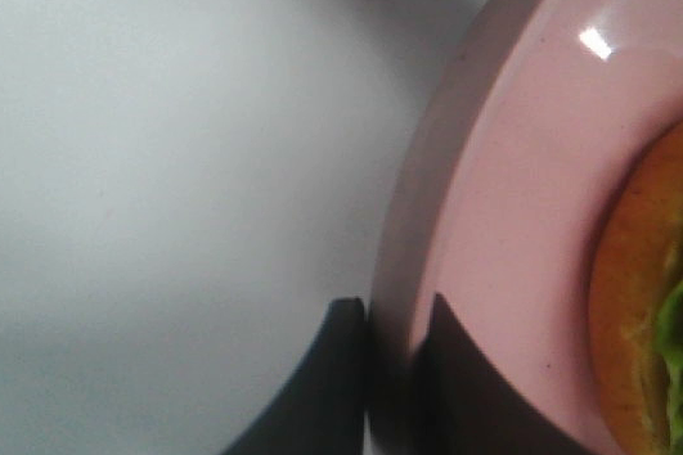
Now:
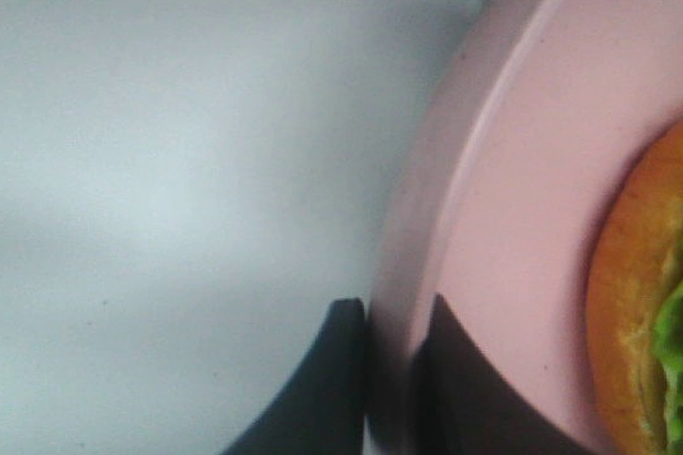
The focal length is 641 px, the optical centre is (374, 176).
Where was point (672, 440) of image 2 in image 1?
moved
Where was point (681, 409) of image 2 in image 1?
moved
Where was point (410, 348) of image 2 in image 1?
moved
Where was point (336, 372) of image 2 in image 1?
on the gripper
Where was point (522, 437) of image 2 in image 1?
on the gripper
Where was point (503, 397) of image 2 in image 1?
on the gripper
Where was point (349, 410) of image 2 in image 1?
on the gripper
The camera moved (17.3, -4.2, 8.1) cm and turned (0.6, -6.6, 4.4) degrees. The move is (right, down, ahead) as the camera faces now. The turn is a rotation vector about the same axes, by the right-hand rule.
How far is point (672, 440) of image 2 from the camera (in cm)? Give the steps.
Same point in image 1: it moved, so can't triangulate
Depth by eye ≈ 13.3 cm
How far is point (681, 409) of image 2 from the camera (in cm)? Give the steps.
Same point in image 1: it moved, so can't triangulate
Depth by eye ≈ 13.0 cm
